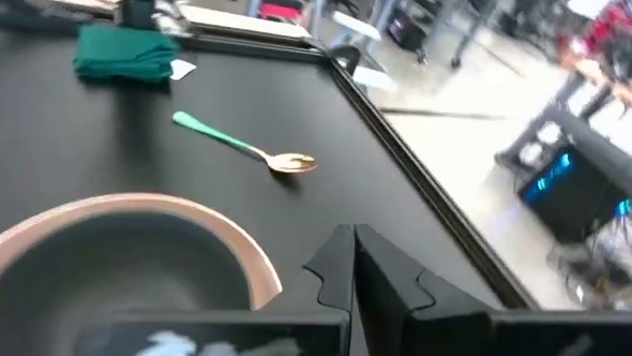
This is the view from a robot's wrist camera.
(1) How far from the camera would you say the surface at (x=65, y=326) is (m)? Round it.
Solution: Around 0.23 m
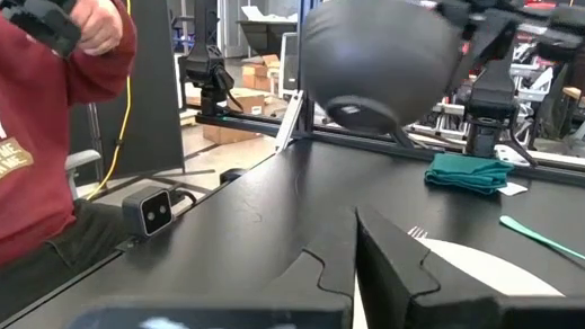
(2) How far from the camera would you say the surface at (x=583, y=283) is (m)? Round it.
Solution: Around 0.35 m
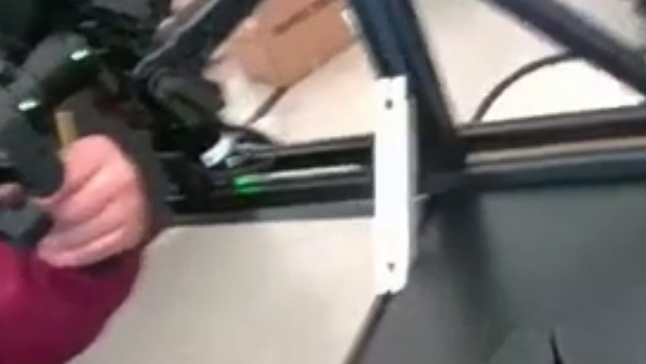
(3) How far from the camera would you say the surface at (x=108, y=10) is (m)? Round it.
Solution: Around 0.63 m
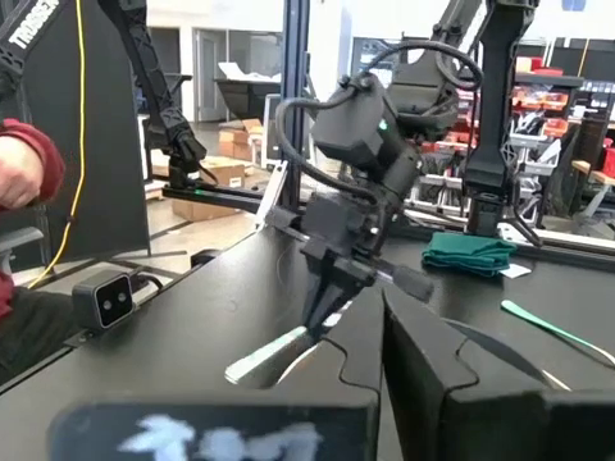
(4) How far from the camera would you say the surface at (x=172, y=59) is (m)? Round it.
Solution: Around 4.91 m
